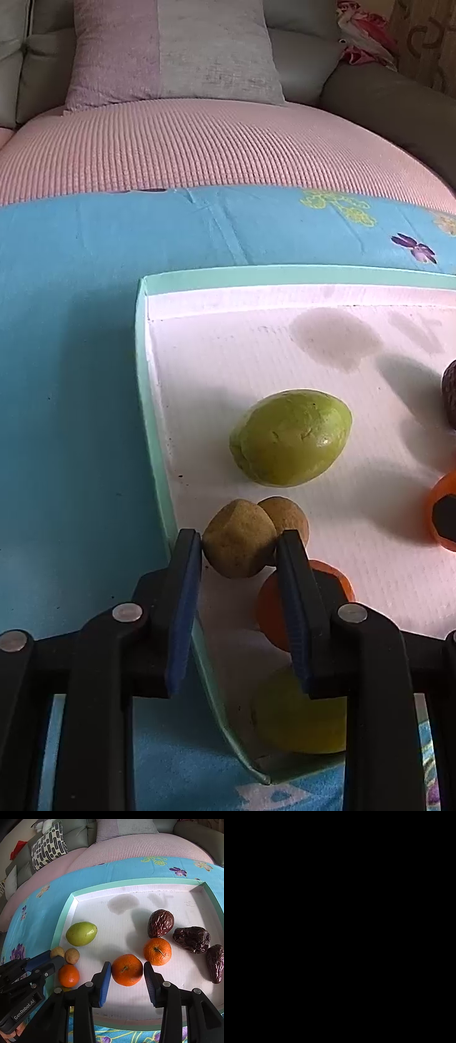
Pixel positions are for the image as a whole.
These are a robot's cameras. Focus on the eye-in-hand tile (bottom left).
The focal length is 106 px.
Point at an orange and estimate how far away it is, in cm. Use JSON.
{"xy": [127, 970], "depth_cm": 11.1}
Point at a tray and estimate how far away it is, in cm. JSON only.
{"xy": [63, 915], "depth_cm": 18.1}
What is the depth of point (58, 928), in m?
0.17
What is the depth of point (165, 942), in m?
0.12
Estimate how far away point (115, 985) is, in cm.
13.6
